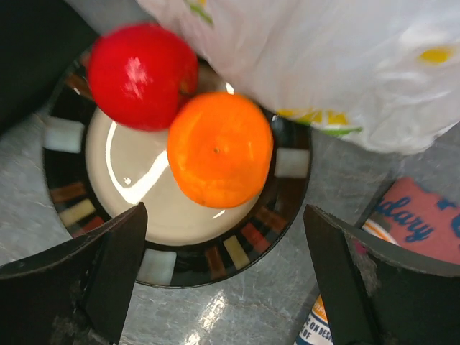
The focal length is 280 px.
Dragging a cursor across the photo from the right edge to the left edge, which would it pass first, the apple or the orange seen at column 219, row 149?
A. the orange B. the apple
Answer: A.
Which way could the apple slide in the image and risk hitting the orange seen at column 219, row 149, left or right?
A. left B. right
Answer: B.
